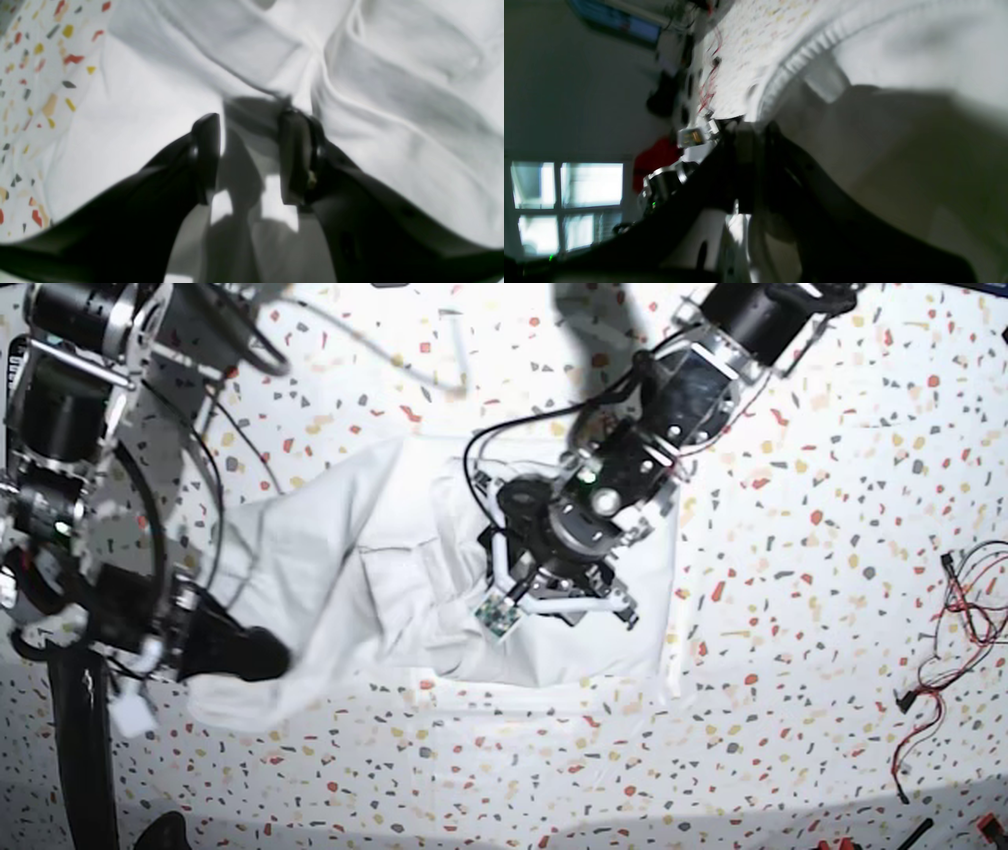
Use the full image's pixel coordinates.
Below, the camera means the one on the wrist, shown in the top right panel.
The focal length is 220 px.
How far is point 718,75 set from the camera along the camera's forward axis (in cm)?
49.0

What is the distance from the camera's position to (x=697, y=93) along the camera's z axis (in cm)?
59.0

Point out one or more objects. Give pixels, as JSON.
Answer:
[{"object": "shirt", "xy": [917, 51]}]

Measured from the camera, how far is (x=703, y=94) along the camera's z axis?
1.814ft

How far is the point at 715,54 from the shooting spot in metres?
0.522
